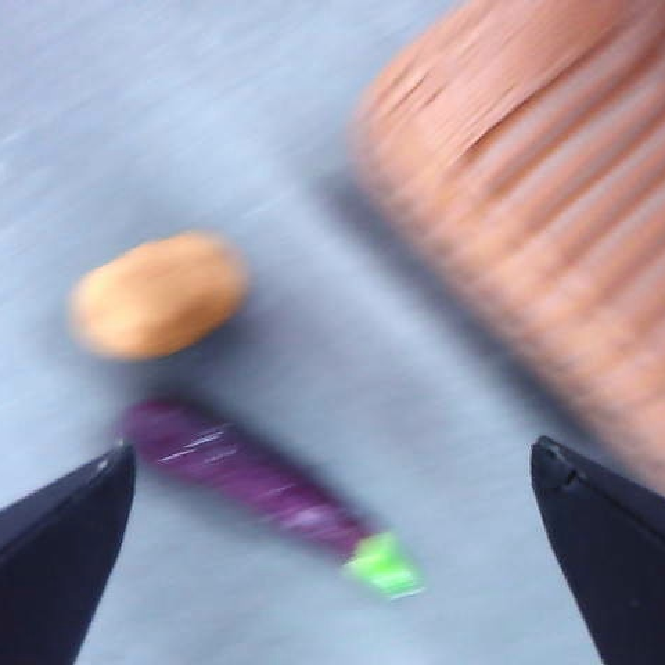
### Robot, how far are your fingertips from the eggplant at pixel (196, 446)?
Options: 202 mm | 388 mm
202 mm

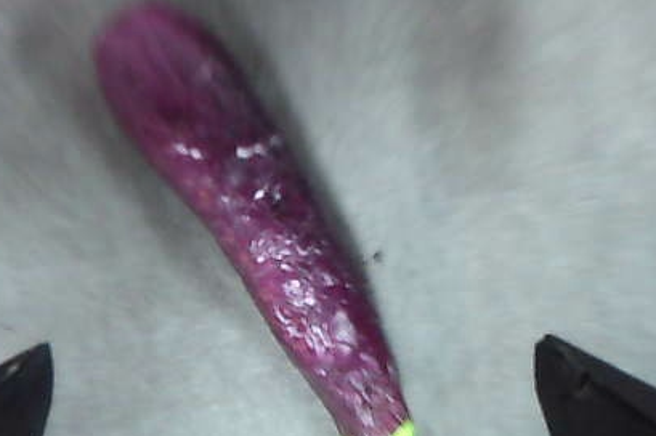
### Robot, how far are your fingertips from the eggplant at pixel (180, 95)?
Options: 91 mm | 43 mm | 62 mm | 29 mm
91 mm

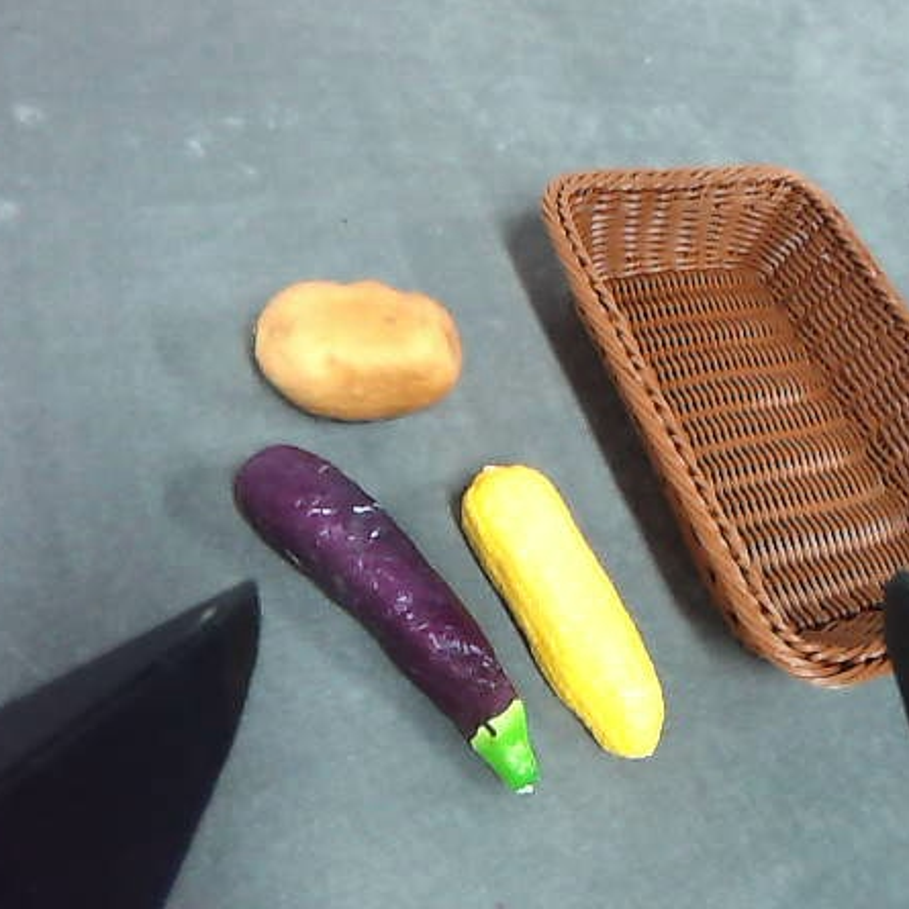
### Robot, how far are your fingertips from the basket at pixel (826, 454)?
Options: 874 mm | 398 mm
398 mm

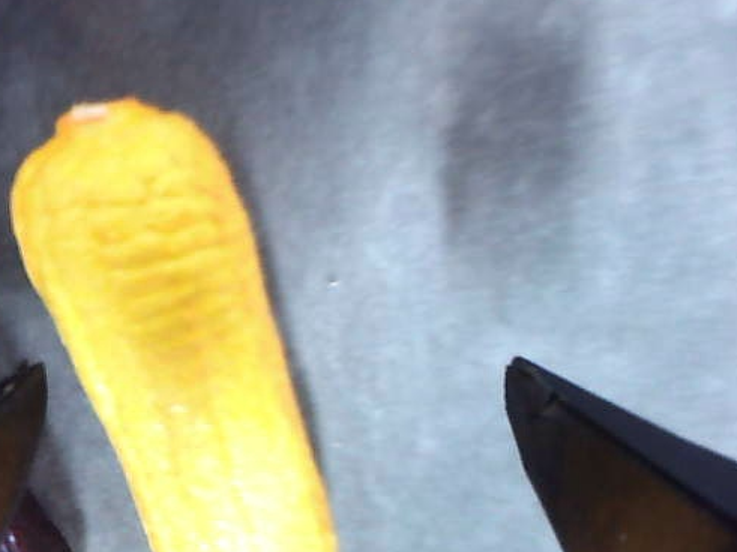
### Robot, how far are your fingertips from the yellow bumpy vegetable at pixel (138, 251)?
Options: 38 mm | 23 mm
38 mm

